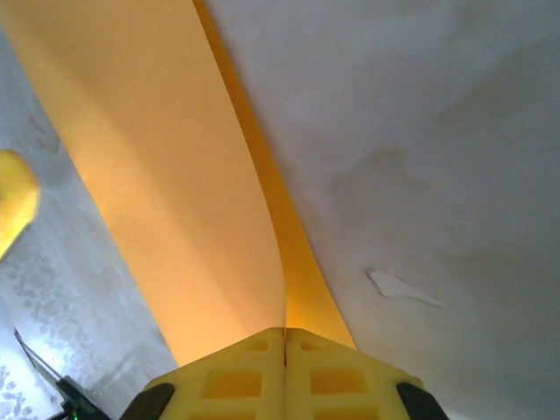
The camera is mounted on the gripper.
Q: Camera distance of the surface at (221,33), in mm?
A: about 78 millimetres
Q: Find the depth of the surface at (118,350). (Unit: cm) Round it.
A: about 24 centimetres
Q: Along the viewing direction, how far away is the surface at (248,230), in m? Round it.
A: about 0.10 metres
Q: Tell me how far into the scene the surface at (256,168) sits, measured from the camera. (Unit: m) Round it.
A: about 0.09 metres
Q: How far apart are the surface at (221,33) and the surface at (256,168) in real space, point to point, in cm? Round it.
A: about 3 centimetres
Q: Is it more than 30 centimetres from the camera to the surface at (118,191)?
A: no
